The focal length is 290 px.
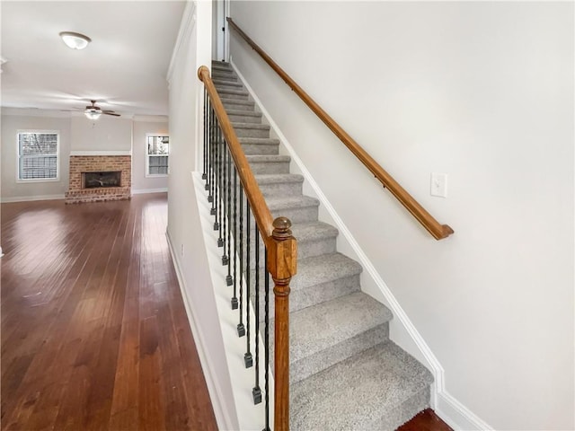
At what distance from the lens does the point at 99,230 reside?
5246 millimetres

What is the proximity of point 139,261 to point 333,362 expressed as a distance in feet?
10.0

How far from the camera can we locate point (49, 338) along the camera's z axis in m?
2.11

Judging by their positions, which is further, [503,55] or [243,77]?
[243,77]

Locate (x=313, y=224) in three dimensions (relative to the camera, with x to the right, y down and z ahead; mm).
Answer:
(203, 75, 2291)

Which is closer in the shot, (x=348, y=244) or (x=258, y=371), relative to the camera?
(x=258, y=371)

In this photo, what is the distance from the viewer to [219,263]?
1.74 metres

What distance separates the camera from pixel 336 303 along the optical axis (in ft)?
6.10

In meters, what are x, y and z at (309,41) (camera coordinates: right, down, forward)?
(0.19, -1.52, 2.53)

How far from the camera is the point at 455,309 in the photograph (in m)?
1.44

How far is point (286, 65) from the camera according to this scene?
2918 mm

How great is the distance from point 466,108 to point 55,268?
4.28 metres

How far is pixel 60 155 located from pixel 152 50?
289 inches

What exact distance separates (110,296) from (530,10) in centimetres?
349

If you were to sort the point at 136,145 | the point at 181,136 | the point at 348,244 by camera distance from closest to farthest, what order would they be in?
1. the point at 348,244
2. the point at 181,136
3. the point at 136,145

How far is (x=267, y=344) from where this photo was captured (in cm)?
113

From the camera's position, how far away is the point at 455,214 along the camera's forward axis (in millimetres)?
1423

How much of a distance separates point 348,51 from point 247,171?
4.73ft

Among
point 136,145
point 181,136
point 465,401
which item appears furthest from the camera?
point 136,145

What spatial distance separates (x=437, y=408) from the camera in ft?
4.93

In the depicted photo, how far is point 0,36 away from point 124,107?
4.73 meters

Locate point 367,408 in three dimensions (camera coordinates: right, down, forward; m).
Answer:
(0.37, 0.89, 1.33)

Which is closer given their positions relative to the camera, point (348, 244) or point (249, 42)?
point (348, 244)
